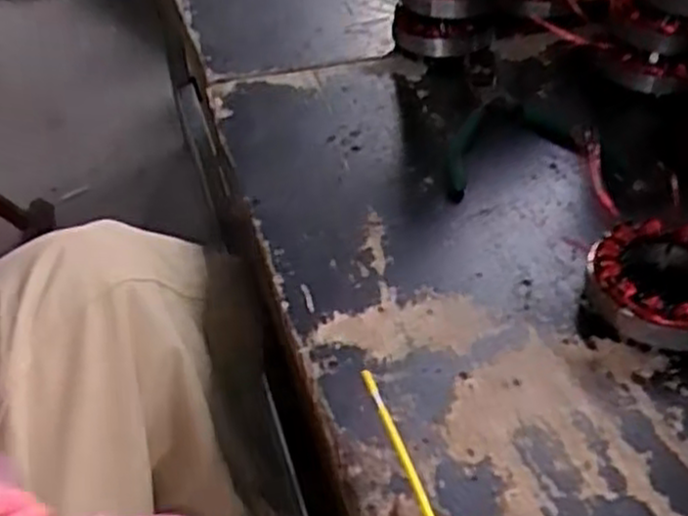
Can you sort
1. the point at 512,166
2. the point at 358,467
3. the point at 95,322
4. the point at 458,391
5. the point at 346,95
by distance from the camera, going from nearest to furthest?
the point at 358,467 < the point at 458,391 < the point at 95,322 < the point at 512,166 < the point at 346,95

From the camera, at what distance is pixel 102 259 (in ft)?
1.532

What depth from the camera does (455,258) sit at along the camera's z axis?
487 millimetres

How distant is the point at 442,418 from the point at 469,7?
42.0 cm

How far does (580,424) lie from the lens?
384 millimetres

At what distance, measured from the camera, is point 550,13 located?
726mm

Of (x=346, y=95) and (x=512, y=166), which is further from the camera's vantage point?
(x=346, y=95)

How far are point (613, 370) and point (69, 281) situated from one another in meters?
0.307

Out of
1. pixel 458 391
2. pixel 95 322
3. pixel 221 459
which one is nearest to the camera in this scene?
pixel 458 391

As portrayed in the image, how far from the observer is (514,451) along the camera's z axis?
37.1cm

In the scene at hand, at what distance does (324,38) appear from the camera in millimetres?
737

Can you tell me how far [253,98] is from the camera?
651mm

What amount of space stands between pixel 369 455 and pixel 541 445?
0.084 meters

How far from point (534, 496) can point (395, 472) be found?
0.064 m

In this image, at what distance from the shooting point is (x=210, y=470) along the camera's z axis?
0.488 metres

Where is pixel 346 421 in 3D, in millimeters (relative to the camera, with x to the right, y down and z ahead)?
(1, 81, 384)

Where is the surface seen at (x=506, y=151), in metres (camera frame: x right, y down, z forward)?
(0.121, -0.078, 0.578)

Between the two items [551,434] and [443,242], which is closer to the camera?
[551,434]

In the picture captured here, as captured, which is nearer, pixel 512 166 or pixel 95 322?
pixel 95 322

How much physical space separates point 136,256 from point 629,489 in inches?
12.27

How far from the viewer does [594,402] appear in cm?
39.4

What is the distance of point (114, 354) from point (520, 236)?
0.847ft

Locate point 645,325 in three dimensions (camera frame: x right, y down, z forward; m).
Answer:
(0.165, 0.037, 0.421)
